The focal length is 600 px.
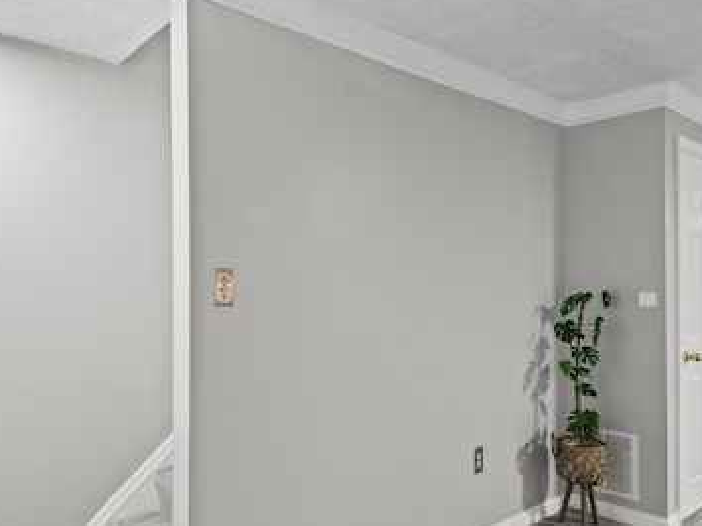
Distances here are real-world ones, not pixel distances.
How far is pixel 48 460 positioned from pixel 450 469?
1.83 metres

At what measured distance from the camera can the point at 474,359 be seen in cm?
301

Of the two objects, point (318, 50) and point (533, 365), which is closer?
point (318, 50)

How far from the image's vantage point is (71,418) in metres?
2.71

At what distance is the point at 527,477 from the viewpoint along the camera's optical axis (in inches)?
130

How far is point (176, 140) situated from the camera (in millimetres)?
2051

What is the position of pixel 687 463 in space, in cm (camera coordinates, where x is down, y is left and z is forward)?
(113, -188, 335)

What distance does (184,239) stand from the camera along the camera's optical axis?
6.58 ft

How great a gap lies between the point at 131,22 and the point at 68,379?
1564 mm

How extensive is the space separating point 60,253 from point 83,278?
0.50ft

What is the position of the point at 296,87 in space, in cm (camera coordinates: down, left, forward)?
(-67, 21, 233)

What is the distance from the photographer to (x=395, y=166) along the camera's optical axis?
2696mm

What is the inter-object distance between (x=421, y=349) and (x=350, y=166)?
2.93 feet

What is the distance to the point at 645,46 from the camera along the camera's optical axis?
2.76m

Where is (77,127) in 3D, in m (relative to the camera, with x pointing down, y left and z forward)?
(-0.61, 1.24, 2.76)

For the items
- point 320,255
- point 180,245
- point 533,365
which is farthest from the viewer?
point 533,365

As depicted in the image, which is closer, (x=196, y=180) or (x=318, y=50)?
(x=196, y=180)

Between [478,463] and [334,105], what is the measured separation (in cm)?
188

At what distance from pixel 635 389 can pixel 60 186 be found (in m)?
3.10

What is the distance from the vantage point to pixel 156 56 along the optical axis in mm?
3012

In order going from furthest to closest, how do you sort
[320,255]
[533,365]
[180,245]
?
[533,365] → [320,255] → [180,245]

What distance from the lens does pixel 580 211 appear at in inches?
140

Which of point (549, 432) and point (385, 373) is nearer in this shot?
point (385, 373)
